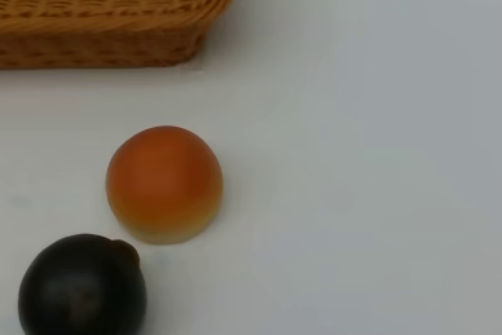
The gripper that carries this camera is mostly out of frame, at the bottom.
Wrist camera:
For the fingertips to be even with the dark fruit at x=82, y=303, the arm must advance twenty-one centimetres.
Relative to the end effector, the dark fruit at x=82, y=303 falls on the left.
